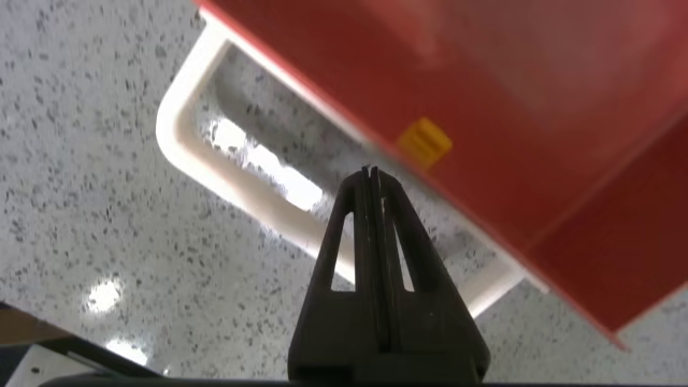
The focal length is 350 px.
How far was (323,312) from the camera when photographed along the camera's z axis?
74 mm

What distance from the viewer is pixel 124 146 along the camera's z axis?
0.525ft

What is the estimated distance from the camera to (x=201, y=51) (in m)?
0.135

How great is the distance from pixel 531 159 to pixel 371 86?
0.274ft

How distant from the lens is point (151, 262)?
185 mm

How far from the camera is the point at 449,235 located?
183 millimetres

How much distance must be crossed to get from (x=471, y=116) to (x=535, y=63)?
3.4cm

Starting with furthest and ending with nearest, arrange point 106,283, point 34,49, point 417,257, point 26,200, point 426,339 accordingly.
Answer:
1. point 106,283
2. point 26,200
3. point 34,49
4. point 417,257
5. point 426,339

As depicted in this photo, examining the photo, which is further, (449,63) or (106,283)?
(106,283)

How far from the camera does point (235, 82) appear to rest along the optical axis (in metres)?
0.150

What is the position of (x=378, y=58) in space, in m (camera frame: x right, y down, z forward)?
(0.016, -0.059, 0.148)

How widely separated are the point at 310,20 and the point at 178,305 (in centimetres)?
16.5

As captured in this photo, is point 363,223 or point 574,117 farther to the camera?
point 574,117

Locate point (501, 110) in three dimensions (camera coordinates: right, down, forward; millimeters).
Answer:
(72, -39, 157)

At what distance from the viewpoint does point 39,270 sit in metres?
0.185

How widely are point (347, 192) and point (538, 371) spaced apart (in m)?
0.203

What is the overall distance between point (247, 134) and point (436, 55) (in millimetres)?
90

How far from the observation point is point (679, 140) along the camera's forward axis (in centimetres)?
15.4

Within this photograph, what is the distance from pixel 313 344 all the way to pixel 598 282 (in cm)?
14.6

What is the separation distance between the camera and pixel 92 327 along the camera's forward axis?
20.2 centimetres

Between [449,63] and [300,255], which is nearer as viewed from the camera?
[449,63]

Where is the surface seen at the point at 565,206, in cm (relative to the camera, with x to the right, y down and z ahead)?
(11.1, 0.5, 17.0)

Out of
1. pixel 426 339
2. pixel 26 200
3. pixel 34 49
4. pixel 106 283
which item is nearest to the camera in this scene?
pixel 426 339
